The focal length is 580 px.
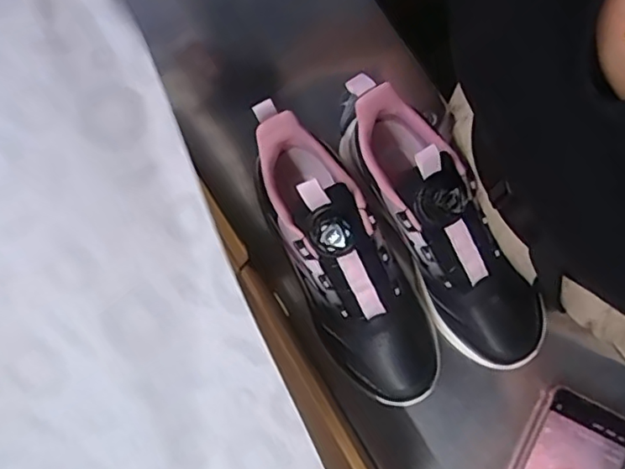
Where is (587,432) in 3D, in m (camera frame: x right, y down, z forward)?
(0.232, 0.167, 0.483)

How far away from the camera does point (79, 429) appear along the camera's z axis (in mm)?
435

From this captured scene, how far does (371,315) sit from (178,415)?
15.9cm

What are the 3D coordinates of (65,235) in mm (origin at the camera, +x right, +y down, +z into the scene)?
(-171, 0, 413)

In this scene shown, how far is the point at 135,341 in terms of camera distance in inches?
16.54

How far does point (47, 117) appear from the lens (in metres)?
0.419

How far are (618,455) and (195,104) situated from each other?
1.843 feet

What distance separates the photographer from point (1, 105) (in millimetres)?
418

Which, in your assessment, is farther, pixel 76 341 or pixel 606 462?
pixel 606 462

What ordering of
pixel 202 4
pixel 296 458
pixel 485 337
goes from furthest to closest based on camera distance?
pixel 202 4 → pixel 485 337 → pixel 296 458

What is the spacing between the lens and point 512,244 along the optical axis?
442mm

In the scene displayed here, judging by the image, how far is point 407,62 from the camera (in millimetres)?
748

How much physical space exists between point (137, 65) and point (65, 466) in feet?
0.981

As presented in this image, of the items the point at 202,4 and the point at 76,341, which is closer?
the point at 76,341

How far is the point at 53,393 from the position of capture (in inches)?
17.02

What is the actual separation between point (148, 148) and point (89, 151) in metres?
0.041

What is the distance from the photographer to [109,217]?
41.4 centimetres

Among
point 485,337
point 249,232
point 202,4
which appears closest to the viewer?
point 485,337

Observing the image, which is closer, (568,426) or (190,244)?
(190,244)

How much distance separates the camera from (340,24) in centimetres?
70.5

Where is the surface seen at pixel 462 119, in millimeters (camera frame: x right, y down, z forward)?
(120, -92, 457)

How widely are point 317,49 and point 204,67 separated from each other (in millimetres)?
141

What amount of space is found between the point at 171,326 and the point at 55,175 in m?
0.133
